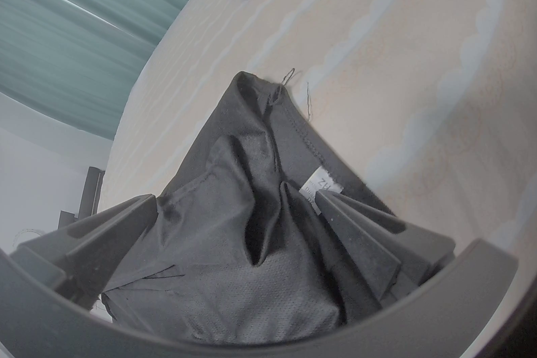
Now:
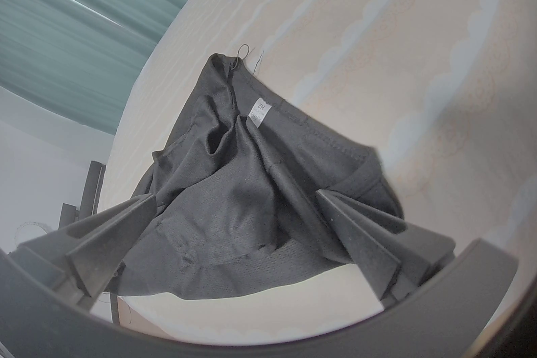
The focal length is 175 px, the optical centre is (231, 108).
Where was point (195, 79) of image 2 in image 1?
[201, 104]
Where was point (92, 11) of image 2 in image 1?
[88, 12]
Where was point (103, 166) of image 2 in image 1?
[101, 172]
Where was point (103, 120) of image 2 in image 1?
[101, 125]
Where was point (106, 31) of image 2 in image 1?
[102, 34]
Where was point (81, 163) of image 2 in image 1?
[79, 168]
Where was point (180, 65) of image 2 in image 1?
[182, 80]
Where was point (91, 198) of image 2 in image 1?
[89, 203]
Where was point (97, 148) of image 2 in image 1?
[95, 153]
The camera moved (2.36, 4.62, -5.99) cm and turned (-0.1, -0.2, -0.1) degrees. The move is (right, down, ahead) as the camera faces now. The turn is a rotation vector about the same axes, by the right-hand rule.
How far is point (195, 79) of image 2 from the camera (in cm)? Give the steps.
Same point in image 1: (201, 104)
Lens distortion: small
With the camera's turn undone = (201, 104) rotated by (0.1, 0.2, 0.1) degrees = (202, 104)
Parallax in y = 104 − 79 = 25 px
Pixels from centre = 104 − 108 = -4 px
Depth = (focal length × move down − pixels from centre × move ahead) / parallax = (175 × 4.62 − (-4) × (-5.99)) / 25 = (808.5 − 23.96) / 25 = 784.54 / 25 = 31.4 cm
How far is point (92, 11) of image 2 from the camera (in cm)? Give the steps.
Same point in image 1: (88, 12)
Lens distortion: too large to triangulate
Estimated depth ≈ 117.5 cm
